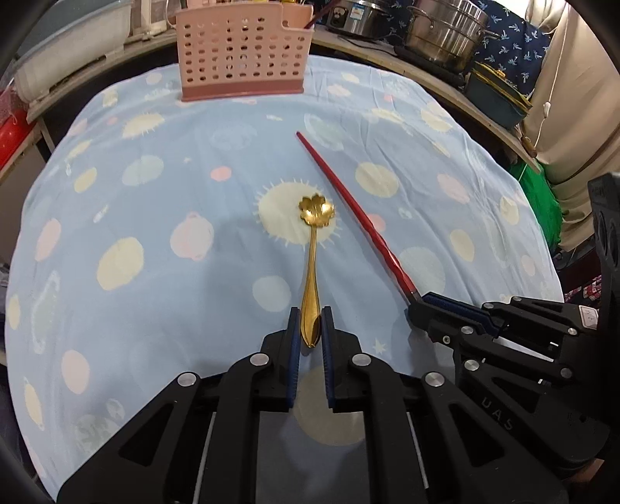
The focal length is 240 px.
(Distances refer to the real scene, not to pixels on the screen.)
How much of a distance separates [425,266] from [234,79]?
32.9cm

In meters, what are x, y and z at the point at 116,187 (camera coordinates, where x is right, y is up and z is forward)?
(-0.188, 0.062, 0.167)

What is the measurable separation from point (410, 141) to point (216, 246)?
0.271m

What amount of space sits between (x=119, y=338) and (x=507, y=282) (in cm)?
34.1

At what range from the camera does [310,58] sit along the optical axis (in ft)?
1.195

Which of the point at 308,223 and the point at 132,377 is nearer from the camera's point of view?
the point at 132,377

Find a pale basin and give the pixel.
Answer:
(73, 42)

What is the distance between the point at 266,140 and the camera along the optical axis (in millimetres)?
227

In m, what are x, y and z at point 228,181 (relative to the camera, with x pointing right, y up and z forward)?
(-0.070, 0.060, 0.191)

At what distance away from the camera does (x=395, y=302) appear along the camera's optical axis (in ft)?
0.516

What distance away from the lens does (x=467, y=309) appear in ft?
0.391

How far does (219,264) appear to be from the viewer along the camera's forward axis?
0.151 m

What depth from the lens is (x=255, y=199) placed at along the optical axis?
7.25 inches

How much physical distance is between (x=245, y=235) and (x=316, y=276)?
0.058 m

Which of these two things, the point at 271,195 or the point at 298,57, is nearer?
the point at 271,195

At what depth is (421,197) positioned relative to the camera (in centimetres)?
22.1

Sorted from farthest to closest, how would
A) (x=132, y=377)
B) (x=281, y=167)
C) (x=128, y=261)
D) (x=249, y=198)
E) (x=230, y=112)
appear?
(x=230, y=112) > (x=281, y=167) > (x=249, y=198) > (x=128, y=261) > (x=132, y=377)

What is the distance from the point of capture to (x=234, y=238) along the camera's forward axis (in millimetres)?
163
